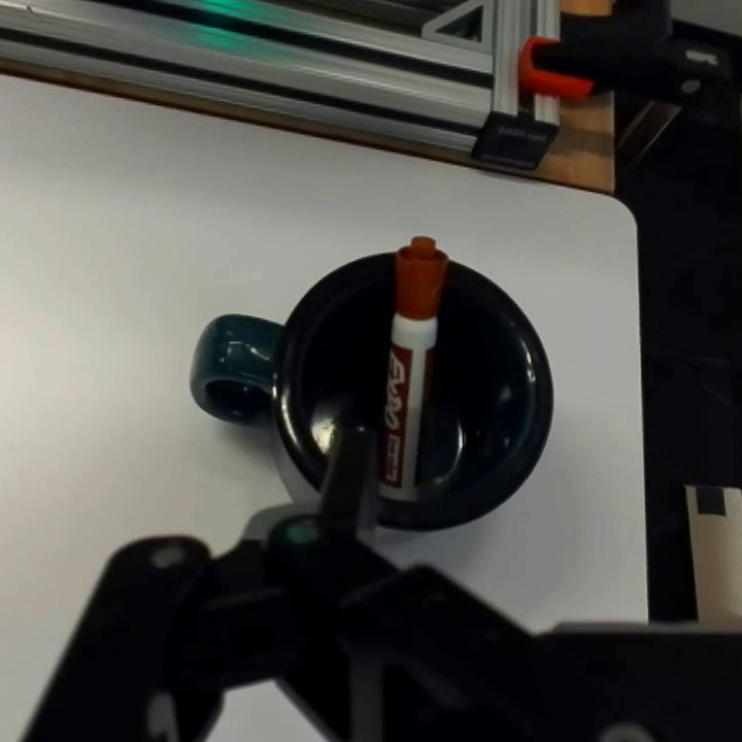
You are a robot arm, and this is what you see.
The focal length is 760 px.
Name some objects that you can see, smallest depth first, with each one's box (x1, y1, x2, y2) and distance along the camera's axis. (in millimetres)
- dark green mug: [191, 254, 553, 531], 312 mm
- black orange clamp: [518, 2, 732, 105], 379 mm

